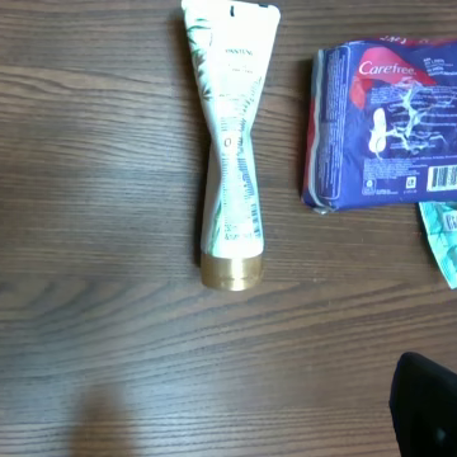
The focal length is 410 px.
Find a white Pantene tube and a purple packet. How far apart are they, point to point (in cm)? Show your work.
White Pantene tube: at (230, 26), depth ≈ 28.6 cm
Purple packet: at (399, 86), depth ≈ 28.9 cm
Offset in the image plane ≈ 12.7 cm
Depth offset = 28.9 − 28.6 = 0.3 cm
Straight-line distance = √(offset in the image plane² + depth offset²) = √(12.7² + 0.3²) = 12.7 cm
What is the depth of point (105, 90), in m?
0.315
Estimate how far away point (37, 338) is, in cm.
33.1
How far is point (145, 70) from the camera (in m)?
0.318
